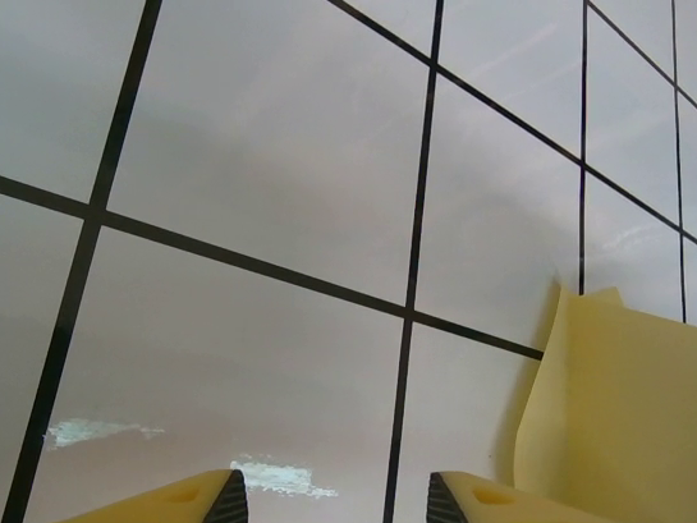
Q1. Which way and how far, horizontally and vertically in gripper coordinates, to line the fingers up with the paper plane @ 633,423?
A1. The in-plane displacement from the gripper axis to the paper plane @ 633,423 amounts to 11.9 centimeters to the right and 5.7 centimeters down.

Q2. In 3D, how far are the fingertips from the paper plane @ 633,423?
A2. The fingertips are 15.9 centimeters from the paper plane @ 633,423.

